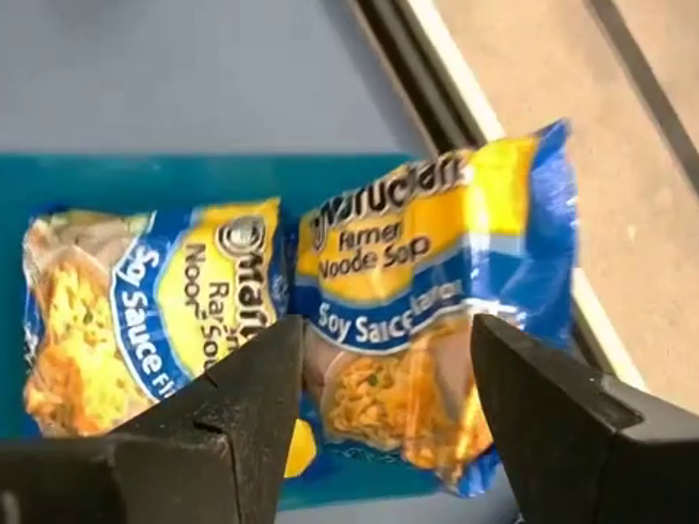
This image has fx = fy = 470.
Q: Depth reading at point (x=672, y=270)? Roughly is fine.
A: Approximately 124 cm.
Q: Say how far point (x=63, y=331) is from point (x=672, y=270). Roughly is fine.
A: Approximately 143 cm.
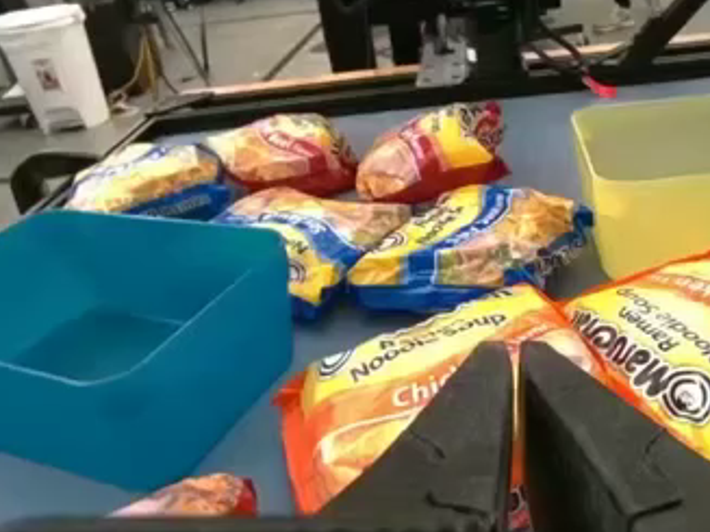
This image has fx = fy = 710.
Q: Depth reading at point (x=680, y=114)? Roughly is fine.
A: Approximately 44 cm.
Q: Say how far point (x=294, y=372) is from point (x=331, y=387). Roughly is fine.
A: Approximately 8 cm.
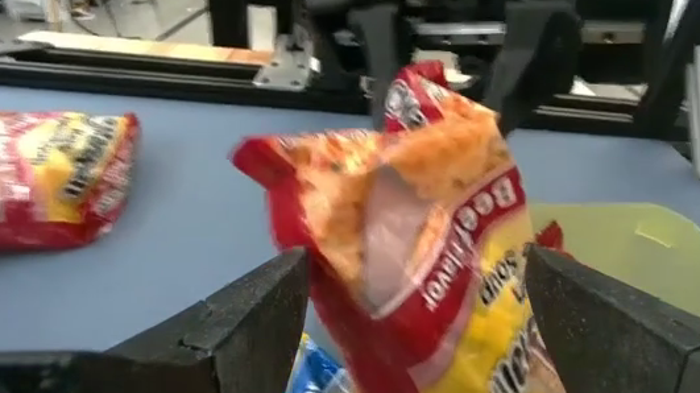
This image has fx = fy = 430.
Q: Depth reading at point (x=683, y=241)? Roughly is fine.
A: Approximately 22 cm.
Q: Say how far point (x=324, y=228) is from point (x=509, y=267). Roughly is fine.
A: Approximately 6 cm.
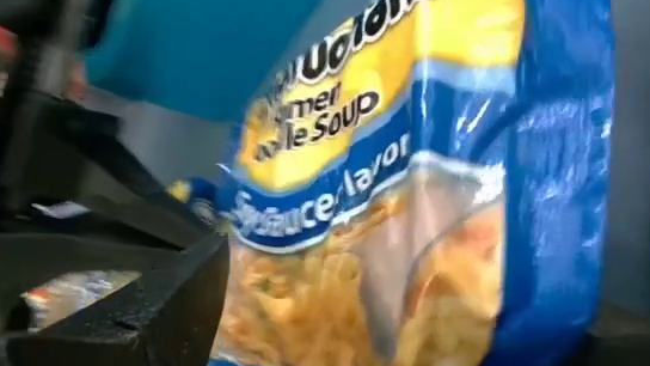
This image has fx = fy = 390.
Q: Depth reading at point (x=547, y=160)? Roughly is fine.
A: Approximately 7 cm.
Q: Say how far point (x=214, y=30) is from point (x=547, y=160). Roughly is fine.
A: Approximately 14 cm.
